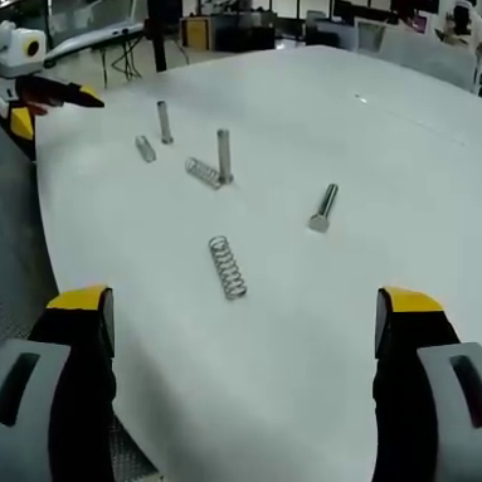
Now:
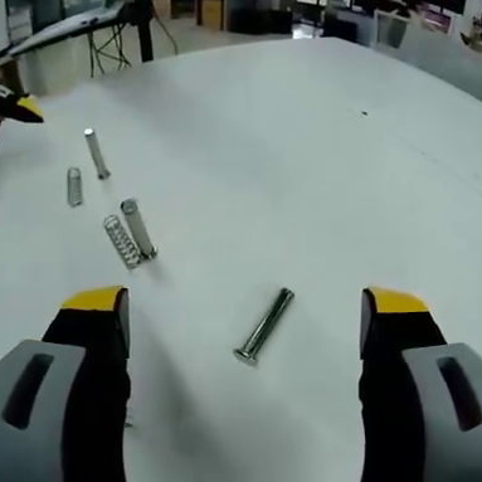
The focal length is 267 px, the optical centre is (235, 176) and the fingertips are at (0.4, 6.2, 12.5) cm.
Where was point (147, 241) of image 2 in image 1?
[228, 165]
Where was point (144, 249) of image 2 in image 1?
[224, 173]
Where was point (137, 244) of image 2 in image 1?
[220, 169]
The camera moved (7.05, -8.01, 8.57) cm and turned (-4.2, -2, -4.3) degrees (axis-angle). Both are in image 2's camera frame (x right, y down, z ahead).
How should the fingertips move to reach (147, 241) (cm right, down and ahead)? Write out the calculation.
Match in image 1: (228, 165)
Lens distortion: small
Without the rotation = (228, 165) rotated by (4.2, 2, 4.3) degrees = (239, 145)
Parallax in y = 145 - 241 = -96 px
Pixels from centre = 145 - 176 = -31 px
Depth = (focal length × move down - pixels from centre × move ahead) / parallax = (267 × (-8.01) - (-31) × 8.57) / (-96) = (-2138.67 - (-265.67)) / (-96) = -1873 / (-96) = 19.5 cm
Right of the camera ≈ -6.8 cm
Down from the camera ≈ 5.0 cm
From the fingertips = (right, down, depth) - fingertips = (-6.8, 5.0, 19.5) - (0.4, 6.2, 12.5) = (-7.2, -1.2, 7.0) cm
Between the fingers? no
